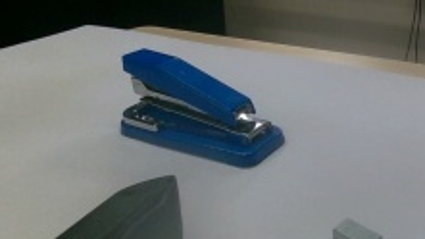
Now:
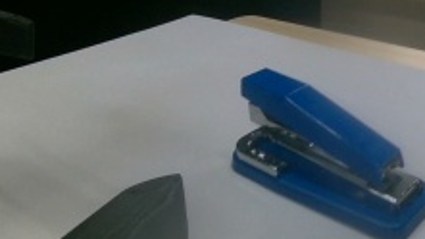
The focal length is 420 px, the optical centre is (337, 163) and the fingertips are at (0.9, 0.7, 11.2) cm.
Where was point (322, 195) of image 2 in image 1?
[192, 140]
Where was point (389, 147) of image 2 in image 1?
[240, 96]
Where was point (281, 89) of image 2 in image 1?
[155, 61]
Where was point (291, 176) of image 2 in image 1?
[169, 131]
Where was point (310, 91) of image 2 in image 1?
[181, 62]
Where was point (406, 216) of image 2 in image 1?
[257, 146]
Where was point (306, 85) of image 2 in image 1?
[178, 59]
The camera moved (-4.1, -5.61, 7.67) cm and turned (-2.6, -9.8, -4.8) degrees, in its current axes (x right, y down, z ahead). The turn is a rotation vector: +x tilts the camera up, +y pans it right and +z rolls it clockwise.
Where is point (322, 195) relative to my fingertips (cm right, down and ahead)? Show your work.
Same point in image 1: (192, 140)
Lens distortion: small
Corrected for the turn = (192, 140) rotated by (2.6, 9.8, 4.8) degrees = (271, 113)
Shift in y = 113 - 195 = -82 px
Pixels from centre = 113 - 163 = -50 px
Depth = (focal length · move down - pixels from centre · move ahead) / shift = (420 · (-5.61) - (-50) · 7.67) / (-82) = (-2356.2 - (-383.5)) / (-82) = -1972.7 / (-82) = 24.1 cm
Right of the camera = (x - centre x) · depth / focal length = (322 - 337) · 24.1 / 420 = -0.9 cm
Down from the camera = (y - centre y) · depth / focal length = (195 - 163) · 24.1 / 420 = 1.8 cm
From the fingertips = (right, down, depth) - fingertips = (-0.9, 1.8, 24.1) - (0.9, 0.7, 11.2) = (-1.8, 1.1, 12.9) cm
Between the fingers? no
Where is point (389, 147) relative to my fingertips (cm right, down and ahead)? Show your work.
Same point in image 1: (240, 96)
Lens distortion: small
Corrected for the turn = (240, 96) rotated by (2.6, 9.8, 4.8) degrees = (320, 73)
Shift in y = 73 - 147 = -74 px
Pixels from centre = 73 - 163 = -90 px
Depth = (focal length · move down - pixels from centre · move ahead) / shift = (420 · (-5.61) - (-90) · 7.67) / (-74) = (-2356.2 - (-690.3)) / (-74) = -1665.9 / (-74) = 22.5 cm
Right of the camera = (x - centre x) · depth / focal length = (389 - 337) · 22.5 / 420 = 2.8 cm
Down from the camera = (y - centre y) · depth / focal length = (147 - 163) · 22.5 / 420 = -0.9 cm
From the fingertips = (right, down, depth) - fingertips = (2.8, -0.9, 22.5) - (0.9, 0.7, 11.2) = (1.9, -1.6, 11.3) cm
Between the fingers? no
